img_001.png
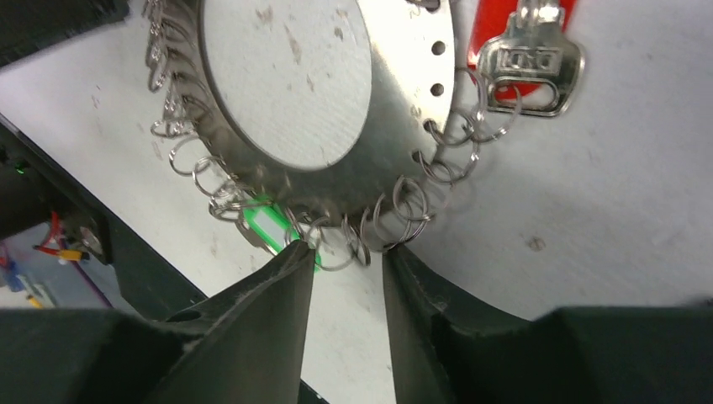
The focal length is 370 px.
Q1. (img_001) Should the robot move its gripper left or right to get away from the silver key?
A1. Left.

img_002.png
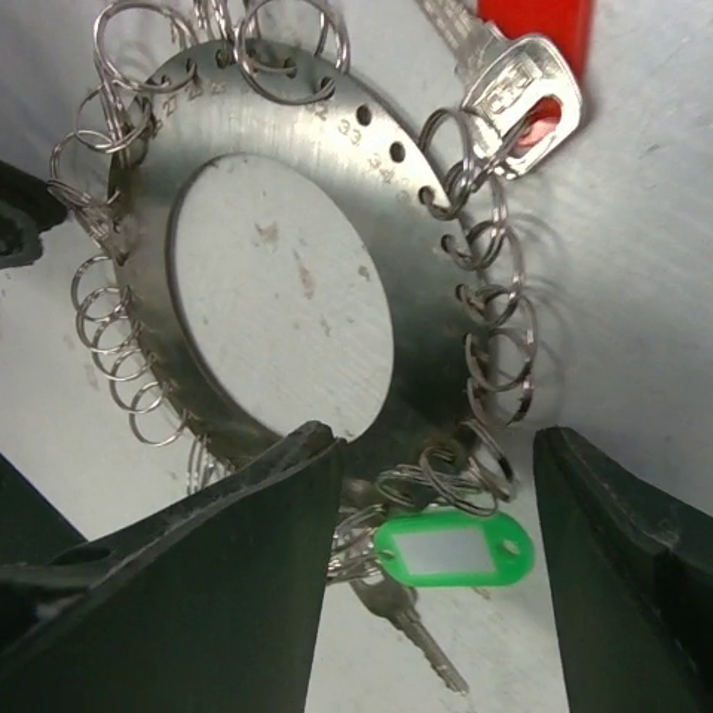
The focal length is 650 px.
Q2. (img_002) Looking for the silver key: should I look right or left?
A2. Right.

